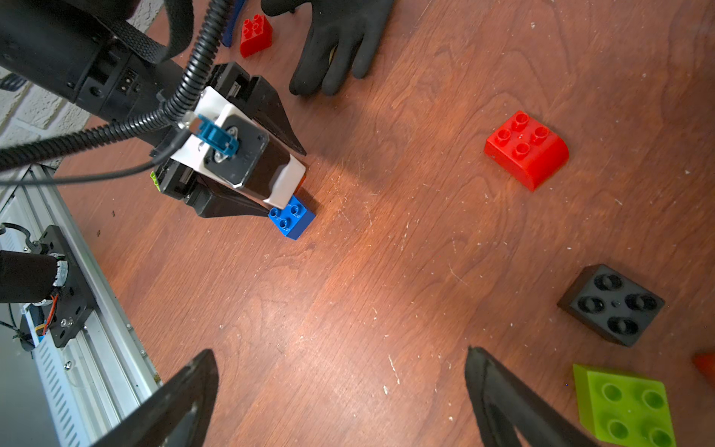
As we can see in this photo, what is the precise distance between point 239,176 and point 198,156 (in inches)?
1.08

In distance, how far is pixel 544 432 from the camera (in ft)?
0.23

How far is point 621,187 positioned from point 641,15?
0.428 feet

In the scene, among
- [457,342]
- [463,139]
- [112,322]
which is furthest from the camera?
[112,322]

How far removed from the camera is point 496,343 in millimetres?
184

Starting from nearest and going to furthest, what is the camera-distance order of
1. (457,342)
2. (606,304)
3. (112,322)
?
(606,304), (457,342), (112,322)

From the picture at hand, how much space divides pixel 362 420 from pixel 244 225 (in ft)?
0.67

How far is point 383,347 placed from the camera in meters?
0.20

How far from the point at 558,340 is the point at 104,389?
451 millimetres

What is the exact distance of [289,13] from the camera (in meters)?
0.33

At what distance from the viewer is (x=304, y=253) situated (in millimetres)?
245

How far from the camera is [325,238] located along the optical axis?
24.1 cm

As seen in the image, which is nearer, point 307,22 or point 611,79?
point 611,79

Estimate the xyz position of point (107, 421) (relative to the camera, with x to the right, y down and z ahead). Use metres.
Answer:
(-0.277, 0.204, 0.268)

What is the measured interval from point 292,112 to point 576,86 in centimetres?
26.0

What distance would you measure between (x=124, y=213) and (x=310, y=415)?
365mm

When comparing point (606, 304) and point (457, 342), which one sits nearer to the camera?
point (606, 304)

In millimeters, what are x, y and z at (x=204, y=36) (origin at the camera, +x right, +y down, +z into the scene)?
(-67, -76, 105)

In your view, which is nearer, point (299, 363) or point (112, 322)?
point (299, 363)

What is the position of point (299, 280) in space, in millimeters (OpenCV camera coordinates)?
(-56, 50, 240)

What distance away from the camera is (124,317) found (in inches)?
12.09

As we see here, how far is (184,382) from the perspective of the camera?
73 mm

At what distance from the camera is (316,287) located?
0.768 feet
